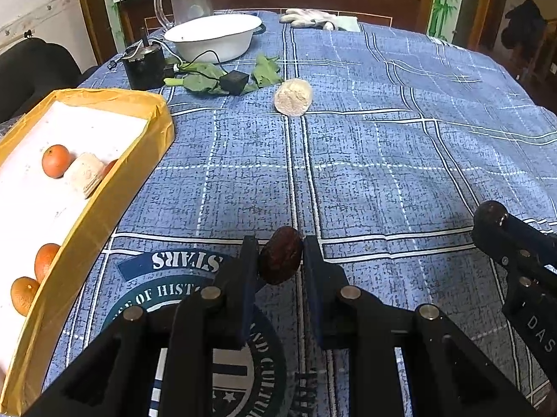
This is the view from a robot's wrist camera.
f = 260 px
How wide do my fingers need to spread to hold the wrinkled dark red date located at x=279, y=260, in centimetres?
1.9
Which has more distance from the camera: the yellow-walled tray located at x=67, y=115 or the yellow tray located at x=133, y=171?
yellow-walled tray
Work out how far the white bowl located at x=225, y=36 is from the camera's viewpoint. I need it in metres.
0.305
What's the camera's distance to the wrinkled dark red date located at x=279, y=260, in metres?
0.116
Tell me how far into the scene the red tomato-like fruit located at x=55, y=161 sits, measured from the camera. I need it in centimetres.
18.7
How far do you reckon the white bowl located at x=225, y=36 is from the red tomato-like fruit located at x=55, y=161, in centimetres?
25.5
